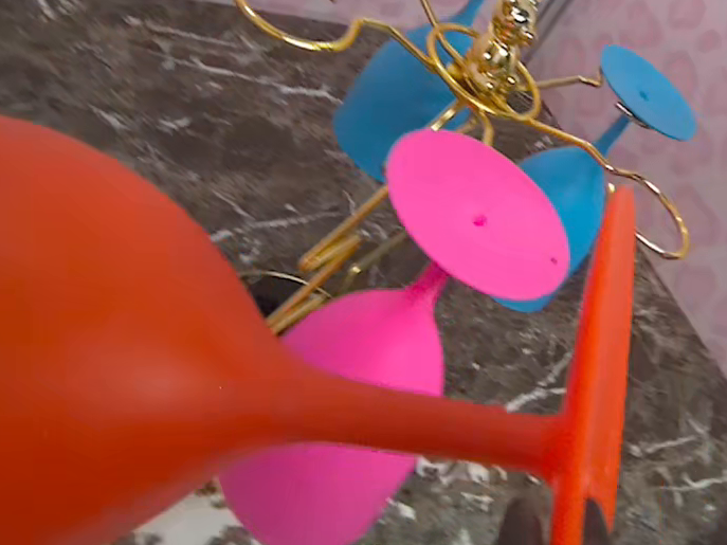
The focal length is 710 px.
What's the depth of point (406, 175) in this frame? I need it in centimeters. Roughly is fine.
25 centimeters from the camera.
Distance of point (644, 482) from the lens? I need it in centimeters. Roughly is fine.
It's about 66 centimeters away.
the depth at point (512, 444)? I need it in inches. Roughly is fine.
The camera is 4 inches from point (512, 444).
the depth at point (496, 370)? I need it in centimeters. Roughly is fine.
66 centimeters.
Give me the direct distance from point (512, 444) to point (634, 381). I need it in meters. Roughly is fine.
About 0.68 meters apart.
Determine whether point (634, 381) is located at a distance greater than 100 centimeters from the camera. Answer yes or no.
no
